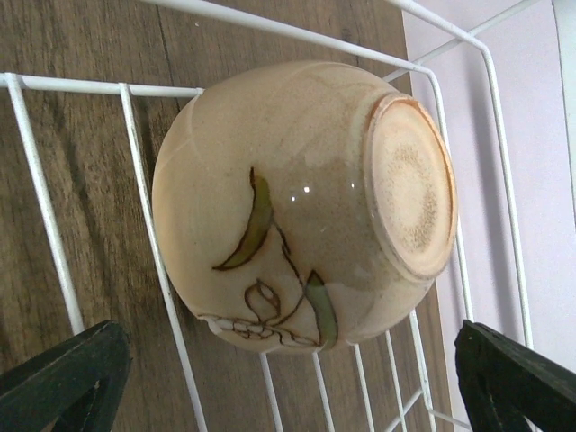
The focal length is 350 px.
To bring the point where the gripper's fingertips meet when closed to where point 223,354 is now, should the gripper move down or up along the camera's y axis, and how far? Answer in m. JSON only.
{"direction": "down", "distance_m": 0.024}

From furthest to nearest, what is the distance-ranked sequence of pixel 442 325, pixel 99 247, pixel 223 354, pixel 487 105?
pixel 442 325 → pixel 487 105 → pixel 223 354 → pixel 99 247

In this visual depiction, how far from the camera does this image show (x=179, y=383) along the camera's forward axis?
13.4 centimetres

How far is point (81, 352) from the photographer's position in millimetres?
74

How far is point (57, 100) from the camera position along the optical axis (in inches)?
4.34

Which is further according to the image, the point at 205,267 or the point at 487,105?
the point at 487,105

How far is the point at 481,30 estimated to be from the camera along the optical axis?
0.17 m

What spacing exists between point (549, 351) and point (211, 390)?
0.26 m

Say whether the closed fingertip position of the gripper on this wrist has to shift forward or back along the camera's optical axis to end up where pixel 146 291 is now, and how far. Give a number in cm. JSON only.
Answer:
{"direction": "forward", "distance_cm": 3.2}

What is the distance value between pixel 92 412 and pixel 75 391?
12 mm

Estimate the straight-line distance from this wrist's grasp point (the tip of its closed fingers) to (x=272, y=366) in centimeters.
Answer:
8.1

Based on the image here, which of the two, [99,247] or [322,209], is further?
[99,247]

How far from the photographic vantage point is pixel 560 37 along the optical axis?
16.8 cm

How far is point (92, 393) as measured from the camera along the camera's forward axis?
8.1 cm

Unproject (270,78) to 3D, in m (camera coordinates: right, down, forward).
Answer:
(-0.004, -0.037, 0.094)

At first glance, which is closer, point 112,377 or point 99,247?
point 112,377

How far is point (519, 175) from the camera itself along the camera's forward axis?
0.25m

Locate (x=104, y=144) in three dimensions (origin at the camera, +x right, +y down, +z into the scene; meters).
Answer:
(-0.062, -0.025, 0.120)

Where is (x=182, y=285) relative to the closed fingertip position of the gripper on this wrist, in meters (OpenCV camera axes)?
(-0.032, -0.014, 0.008)

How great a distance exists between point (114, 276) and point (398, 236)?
0.09m

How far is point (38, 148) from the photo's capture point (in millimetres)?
106

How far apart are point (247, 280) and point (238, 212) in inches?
0.72

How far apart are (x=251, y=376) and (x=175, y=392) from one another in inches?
1.45

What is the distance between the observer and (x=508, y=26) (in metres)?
0.24

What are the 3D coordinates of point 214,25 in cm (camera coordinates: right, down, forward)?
(-3.2, -8.5, 15.5)

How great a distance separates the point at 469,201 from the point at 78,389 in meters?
0.29

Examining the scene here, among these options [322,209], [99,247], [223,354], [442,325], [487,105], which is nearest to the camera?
[322,209]
